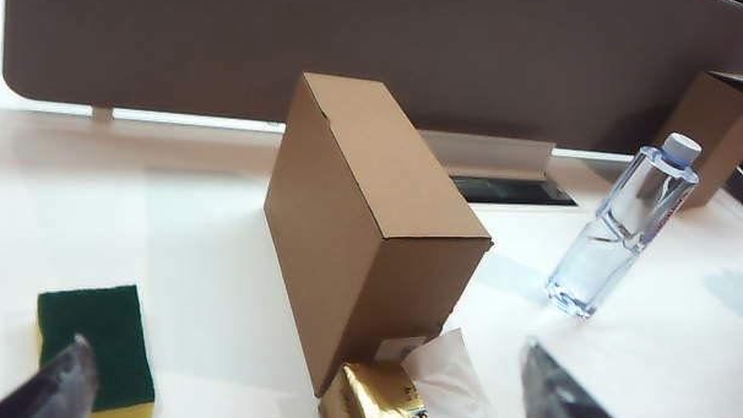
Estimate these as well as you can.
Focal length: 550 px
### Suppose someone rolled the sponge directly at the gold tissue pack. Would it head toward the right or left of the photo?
right

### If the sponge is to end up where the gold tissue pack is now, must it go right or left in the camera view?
right

